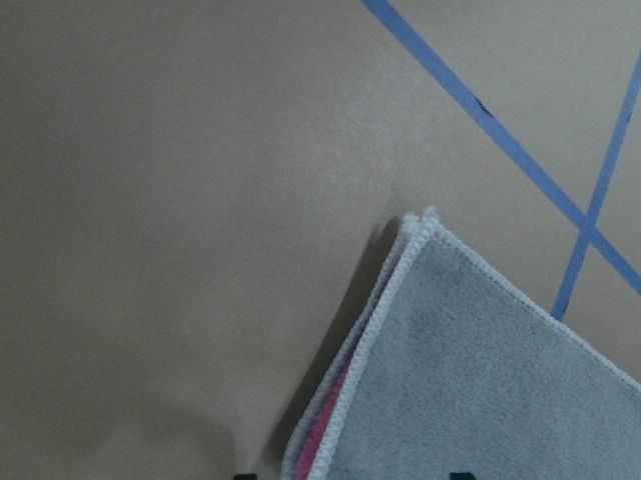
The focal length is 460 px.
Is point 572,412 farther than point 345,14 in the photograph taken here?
Yes

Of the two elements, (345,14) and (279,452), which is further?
(345,14)

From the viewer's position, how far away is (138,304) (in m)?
0.147

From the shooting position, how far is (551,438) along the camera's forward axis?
230 mm

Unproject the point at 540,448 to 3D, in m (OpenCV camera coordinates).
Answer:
(0.107, 0.101, 0.226)

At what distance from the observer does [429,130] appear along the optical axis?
0.676 feet

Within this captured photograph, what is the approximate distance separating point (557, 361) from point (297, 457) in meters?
0.146

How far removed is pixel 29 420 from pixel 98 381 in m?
0.020

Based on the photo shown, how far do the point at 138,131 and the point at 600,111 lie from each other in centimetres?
25.6

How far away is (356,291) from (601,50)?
8.71 inches

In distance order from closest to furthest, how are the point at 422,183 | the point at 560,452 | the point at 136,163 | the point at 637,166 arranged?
1. the point at 136,163
2. the point at 422,183
3. the point at 560,452
4. the point at 637,166

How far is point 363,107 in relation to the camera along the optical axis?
190 mm

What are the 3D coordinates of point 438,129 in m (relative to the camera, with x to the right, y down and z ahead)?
(0.053, -0.051, 0.209)

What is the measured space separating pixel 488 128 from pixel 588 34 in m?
0.108

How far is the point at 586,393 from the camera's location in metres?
0.247

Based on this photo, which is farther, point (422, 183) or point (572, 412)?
point (572, 412)

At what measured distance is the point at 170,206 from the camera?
0.501 feet

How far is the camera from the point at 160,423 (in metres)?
0.149

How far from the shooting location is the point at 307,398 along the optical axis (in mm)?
174

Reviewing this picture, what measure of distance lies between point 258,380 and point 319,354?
0.083 ft

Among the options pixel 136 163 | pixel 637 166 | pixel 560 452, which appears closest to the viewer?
pixel 136 163

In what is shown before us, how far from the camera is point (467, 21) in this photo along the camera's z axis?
8.70 inches

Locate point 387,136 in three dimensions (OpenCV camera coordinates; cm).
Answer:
(2.8, -4.4, 19.5)
